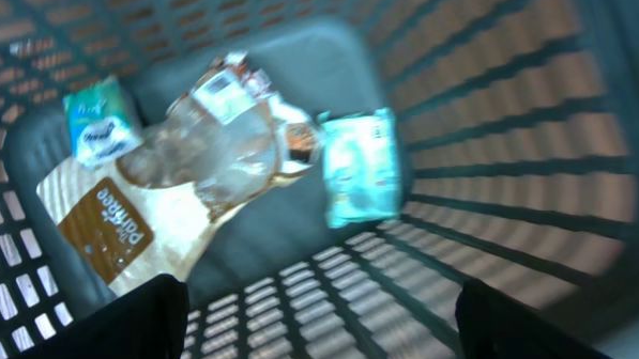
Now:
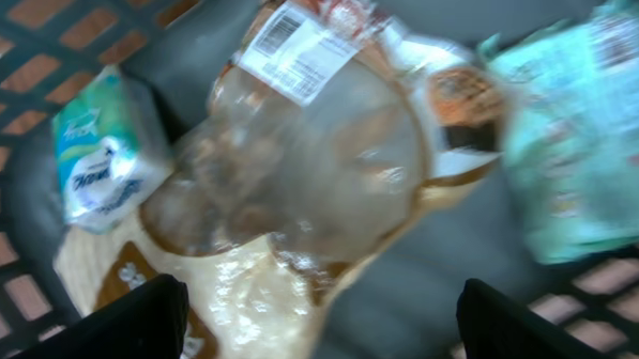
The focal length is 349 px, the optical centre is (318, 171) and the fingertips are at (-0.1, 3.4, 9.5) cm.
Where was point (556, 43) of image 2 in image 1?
[354, 122]
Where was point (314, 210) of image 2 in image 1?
[219, 176]
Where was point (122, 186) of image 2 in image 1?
[115, 145]
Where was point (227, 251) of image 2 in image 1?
[169, 188]
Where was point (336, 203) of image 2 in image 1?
[231, 175]
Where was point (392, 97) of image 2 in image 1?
[268, 130]
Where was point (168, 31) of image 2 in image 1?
[152, 66]
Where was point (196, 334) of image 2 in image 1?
[139, 231]
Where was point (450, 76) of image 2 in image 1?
[298, 126]
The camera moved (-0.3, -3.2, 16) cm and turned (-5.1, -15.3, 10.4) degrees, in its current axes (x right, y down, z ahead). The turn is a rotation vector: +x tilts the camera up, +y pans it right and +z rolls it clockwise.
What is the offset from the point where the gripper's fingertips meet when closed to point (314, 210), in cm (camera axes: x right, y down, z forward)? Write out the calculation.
Match in image 1: (219, 176)
Lens distortion: small
Corrected for the turn = (219, 176) rotated by (5.1, 15.3, -10.4) degrees = (314, 154)
Parallax in y = 154 - 210 = -56 px
Pixels from centre = 154 - 171 = -17 px
Depth = (focal length · move down - pixels from centre · move ahead) / parallax = (349 · (-3.2) - (-17) · 16) / (-56) = (-1116.8 - (-272)) / (-56) = -844.8 / (-56) = 15.1 cm
Right of the camera = (x - centre x) · depth / focal length = (314 - 318) · 15.1 / 349 = -0.2 cm
Down from the camera = (y - centre y) · depth / focal length = (210 - 171) · 15.1 / 349 = 1.7 cm
Offset = (right, down, depth) - fingertips = (-0.2, 1.7, 15.1) - (-0.1, 3.4, 9.5) = (-0.1, -1.7, 5.6) cm
Is that point where the fingertips would close? no
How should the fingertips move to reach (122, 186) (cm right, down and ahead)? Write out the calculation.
Match in image 1: (115, 145)
Lens distortion: small
Corrected for the turn = (115, 145) rotated by (5.1, 15.3, -10.4) degrees = (220, 144)
Parallax in x = 220 - 122 = 98 px
Pixels from centre = 220 - 318 = -98 px
Depth = (focal length · move right - pixels from centre · move ahead) / parallax = (349 · (-0.3) - (-98) · 16) / 98 = (-104.7 - (-1568)) / 98 = 1463.3 / 98 = 14.9 cm
Right of the camera = (x - centre x) · depth / focal length = (122 - 318) · 14.9 / 349 = -8.4 cm
Down from the camera = (y - centre y) · depth / focal length = (186 - 171) · 14.9 / 349 = 0.6 cm
Offset = (right, down, depth) - fingertips = (-8.4, 0.6, 14.9) - (-0.1, 3.4, 9.5) = (-8.3, -2.8, 5.4) cm
Is that point where the fingertips would close? no
